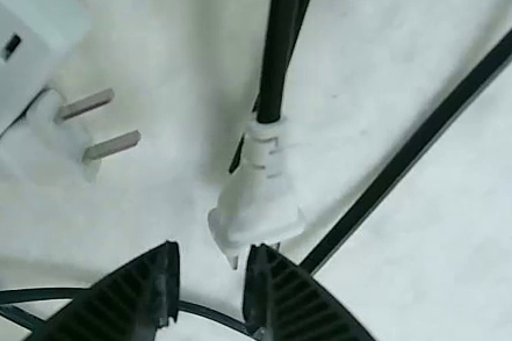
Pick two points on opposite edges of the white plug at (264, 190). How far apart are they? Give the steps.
Actual span ≈ 2.0 cm
Endpoints: (218, 200), (294, 185)
Span in the image = √((294 - 218)² + (200 - 185)²) = 77 px
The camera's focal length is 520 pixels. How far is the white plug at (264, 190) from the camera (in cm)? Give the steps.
Distance = focal length · actual span / span in the image = 520 · 2.0 / 77 = 13.5 cm
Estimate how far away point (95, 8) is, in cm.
11.9
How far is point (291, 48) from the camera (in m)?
0.119
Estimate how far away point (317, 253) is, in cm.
15.1
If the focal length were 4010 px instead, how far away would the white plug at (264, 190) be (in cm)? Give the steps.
Distance = focal length · actual span / span in the image = 4010 · 2.0 / 77 = 104.2 cm
